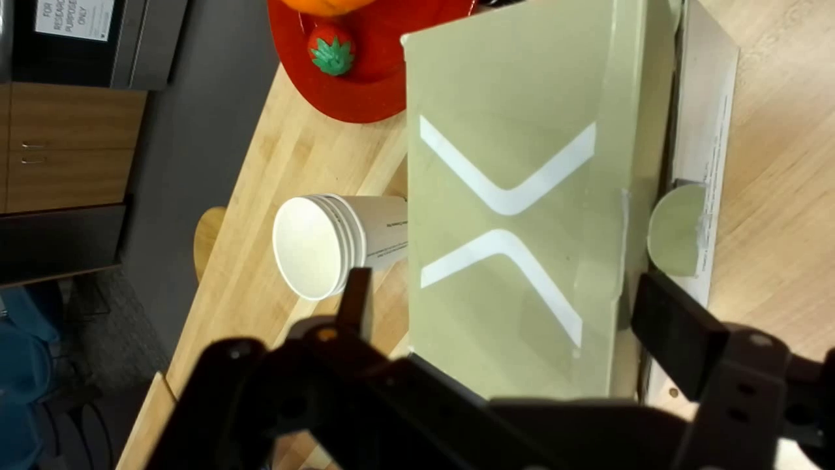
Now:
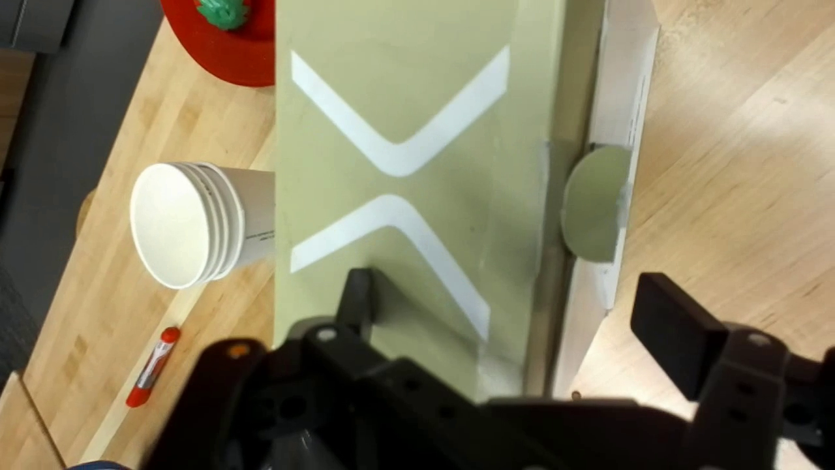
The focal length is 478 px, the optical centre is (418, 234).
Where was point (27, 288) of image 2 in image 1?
[147, 299]
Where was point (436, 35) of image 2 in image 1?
[546, 106]
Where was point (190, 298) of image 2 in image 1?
[308, 307]
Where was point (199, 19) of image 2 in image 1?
[313, 68]
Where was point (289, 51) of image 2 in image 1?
[418, 115]
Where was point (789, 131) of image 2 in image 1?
out of view
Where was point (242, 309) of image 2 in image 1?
hidden
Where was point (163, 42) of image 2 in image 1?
[279, 86]
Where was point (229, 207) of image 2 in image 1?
[354, 230]
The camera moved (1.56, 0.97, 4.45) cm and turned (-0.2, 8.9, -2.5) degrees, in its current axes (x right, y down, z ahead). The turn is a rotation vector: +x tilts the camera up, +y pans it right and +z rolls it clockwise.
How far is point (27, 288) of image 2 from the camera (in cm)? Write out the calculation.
Same point in image 1: (147, 299)
Lens distortion: small
Without the rotation = (147, 299) rotated by (0.2, -8.9, 2.5) degrees = (36, 289)
Shift in x = 36 - 27 = 9 px, too small to triangulate
Estimated depth ≈ 288.2 cm
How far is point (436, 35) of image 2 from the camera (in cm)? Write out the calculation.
Same point in image 1: (546, 106)
Lens distortion: small
Without the rotation = (546, 106) rotated by (0.2, -8.9, 2.5) degrees = (474, 112)
Shift in y = 112 - 35 = 77 px
Pixels from centre = 112 - 234 = -122 px
Depth = (focal length * move down - pixels from centre * move ahead) / shift = (478 * 0.97 - (-122) * 4.45) / 77 = (463.66 - (-542.9)) / 77 = 1006.56 / 77 = 13.1 cm
